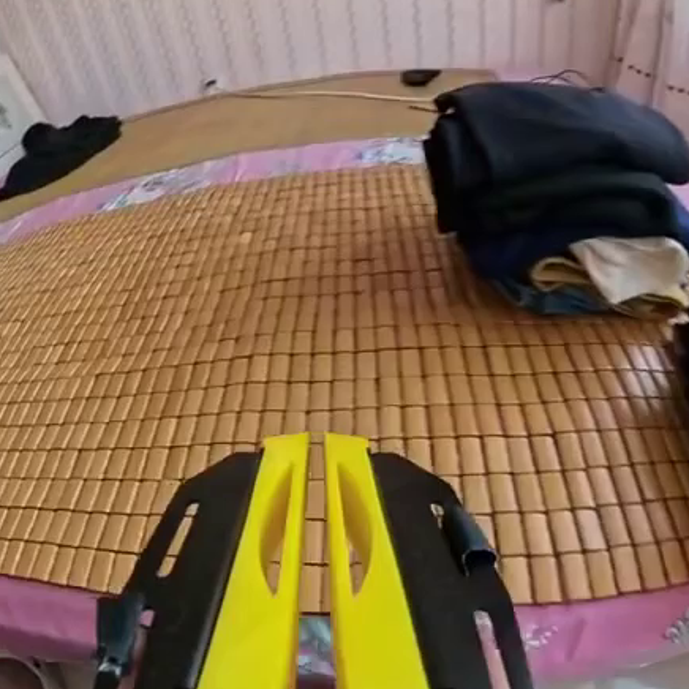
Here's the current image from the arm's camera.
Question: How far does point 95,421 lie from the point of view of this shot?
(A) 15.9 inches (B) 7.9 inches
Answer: A

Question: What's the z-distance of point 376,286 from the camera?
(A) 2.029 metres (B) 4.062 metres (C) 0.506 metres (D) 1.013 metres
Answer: C

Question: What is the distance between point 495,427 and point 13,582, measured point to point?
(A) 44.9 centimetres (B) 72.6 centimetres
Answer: A

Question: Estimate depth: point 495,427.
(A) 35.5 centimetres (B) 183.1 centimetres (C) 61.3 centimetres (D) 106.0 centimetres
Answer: A

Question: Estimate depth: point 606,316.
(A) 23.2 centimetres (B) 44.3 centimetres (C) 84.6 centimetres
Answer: B

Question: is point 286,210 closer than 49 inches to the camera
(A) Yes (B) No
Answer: A

